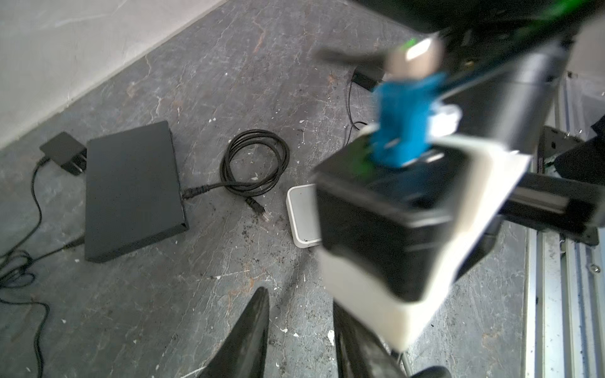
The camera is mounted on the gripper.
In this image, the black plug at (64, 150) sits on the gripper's left.
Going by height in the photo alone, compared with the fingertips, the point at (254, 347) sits lower.
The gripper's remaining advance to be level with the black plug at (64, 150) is 209 mm.
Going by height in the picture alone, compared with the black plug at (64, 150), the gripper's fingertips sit lower.
